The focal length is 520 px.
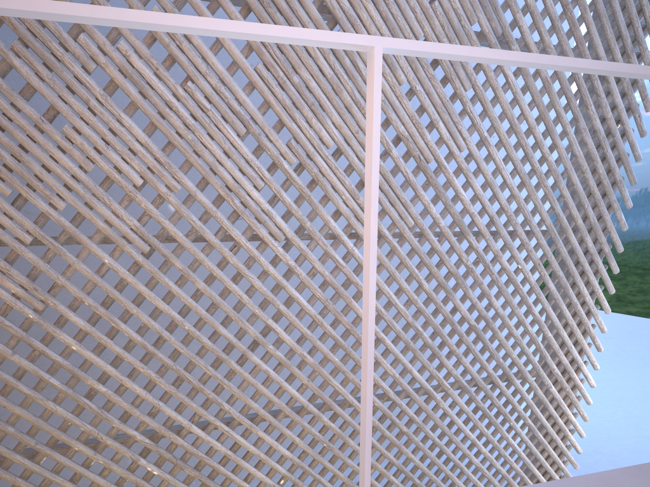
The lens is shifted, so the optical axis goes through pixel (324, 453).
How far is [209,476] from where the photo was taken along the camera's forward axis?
7.85 feet

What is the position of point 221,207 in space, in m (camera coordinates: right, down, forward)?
(-0.61, -1.46, 3.09)

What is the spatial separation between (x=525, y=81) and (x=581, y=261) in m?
0.94

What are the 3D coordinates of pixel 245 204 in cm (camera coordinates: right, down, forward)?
(-30, -95, 199)

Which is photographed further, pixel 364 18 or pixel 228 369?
pixel 228 369

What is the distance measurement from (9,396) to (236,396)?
171 cm

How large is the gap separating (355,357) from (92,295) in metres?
1.68

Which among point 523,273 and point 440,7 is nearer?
point 440,7

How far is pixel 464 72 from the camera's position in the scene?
85.5 inches

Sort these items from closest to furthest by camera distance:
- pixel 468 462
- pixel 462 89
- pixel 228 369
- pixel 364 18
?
pixel 364 18, pixel 462 89, pixel 468 462, pixel 228 369

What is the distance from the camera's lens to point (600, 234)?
281cm

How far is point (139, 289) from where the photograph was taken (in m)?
1.93

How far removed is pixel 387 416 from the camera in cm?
263

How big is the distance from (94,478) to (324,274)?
49.9 inches

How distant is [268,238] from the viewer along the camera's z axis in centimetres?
206

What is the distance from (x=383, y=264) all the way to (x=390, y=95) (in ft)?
2.07

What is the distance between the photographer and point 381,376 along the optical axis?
2.61m

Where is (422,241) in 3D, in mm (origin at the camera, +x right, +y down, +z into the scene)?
(453, -984, 2429)

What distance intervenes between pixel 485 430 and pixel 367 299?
2558 mm

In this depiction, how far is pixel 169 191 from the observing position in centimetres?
191

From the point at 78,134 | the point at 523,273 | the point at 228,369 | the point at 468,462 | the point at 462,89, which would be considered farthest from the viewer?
the point at 228,369

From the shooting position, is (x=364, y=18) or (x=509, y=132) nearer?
(x=364, y=18)

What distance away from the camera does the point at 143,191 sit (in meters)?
2.93
